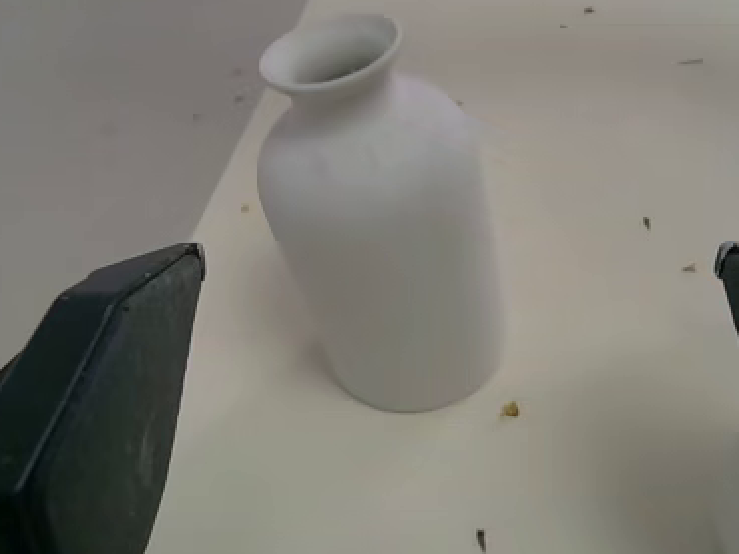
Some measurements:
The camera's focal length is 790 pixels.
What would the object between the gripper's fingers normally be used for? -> Displaying flowers
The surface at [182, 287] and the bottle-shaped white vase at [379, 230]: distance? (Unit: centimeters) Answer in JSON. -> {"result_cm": 15.5}
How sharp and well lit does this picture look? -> The picture is a little soft, with muted, diffuse lighting and gentle shadows.
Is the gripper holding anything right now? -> No, nothing
